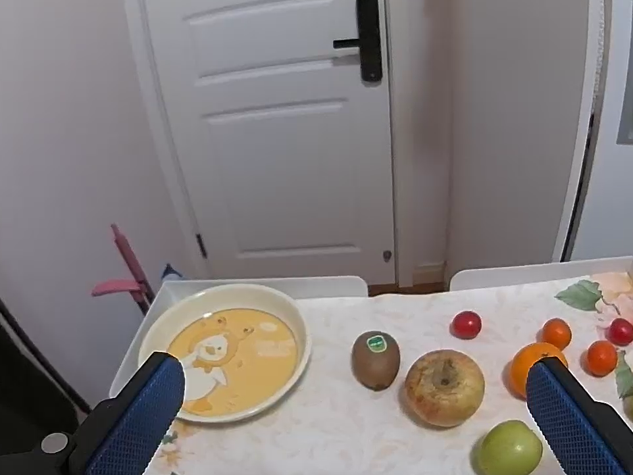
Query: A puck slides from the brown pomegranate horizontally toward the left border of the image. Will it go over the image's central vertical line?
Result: yes
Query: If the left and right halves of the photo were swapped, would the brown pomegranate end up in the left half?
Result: yes
